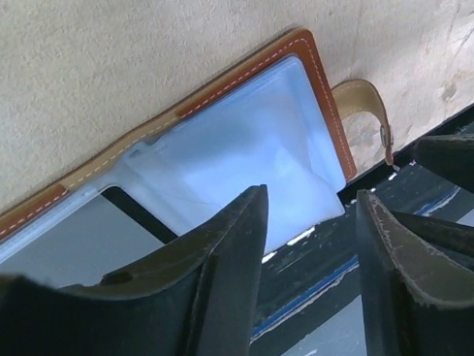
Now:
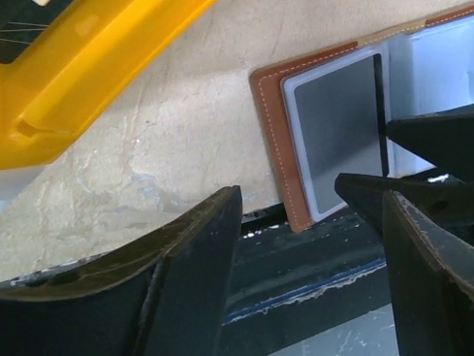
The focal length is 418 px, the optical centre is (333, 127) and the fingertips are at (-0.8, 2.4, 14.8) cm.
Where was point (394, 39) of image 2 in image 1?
[130, 156]
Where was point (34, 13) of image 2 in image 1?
out of view
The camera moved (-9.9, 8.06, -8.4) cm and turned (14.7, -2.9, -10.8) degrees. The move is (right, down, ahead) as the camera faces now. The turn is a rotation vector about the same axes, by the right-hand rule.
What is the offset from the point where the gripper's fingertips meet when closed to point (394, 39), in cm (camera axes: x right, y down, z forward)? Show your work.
Match in image 1: (130, 156)
Lens distortion: small
Without the rotation = (130, 156) rotated by (-14.7, 2.9, 10.8) degrees = (136, 227)
Parallax in x = 136 - 394 = -258 px
Pixels from centre = 136 - 333 = -197 px
Depth = (focal length * move right - pixels from centre * move ahead) / parallax = (418 * (-9.9) - (-197) * (-8.4)) / (-258) = (-4138.2 - 1654.8) / (-258) = -5793 / (-258) = 22.5 cm
Right of the camera = (x - centre x) * depth / focal length = (394 - 333) * 22.5 / 418 = 3.3 cm
Down from the camera = (y - centre y) * depth / focal length = (39 - 127) * 22.5 / 418 = -4.7 cm
Offset = (right, down, depth) - fingertips = (3.3, -4.7, 22.5) - (-0.8, 2.4, 14.8) = (4.1, -7.1, 7.7) cm
Between the fingers? no
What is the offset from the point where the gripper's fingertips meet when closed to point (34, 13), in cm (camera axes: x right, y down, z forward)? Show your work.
Match in image 1: out of view, so can't triangulate
Depth by eye ~ 13.4 cm
Right of the camera = (x - centre x) * depth / focal length = (34 - 333) * 13.4 / 418 = -9.6 cm
Down from the camera = (y - centre y) * depth / focal length = (13 - 127) * 13.4 / 418 = -3.7 cm
Offset = (right, down, depth) - fingertips = (-9.6, -3.7, 13.4) - (-0.8, 2.4, 14.8) = (-8.8, -6.1, -1.4) cm
Between the fingers? no
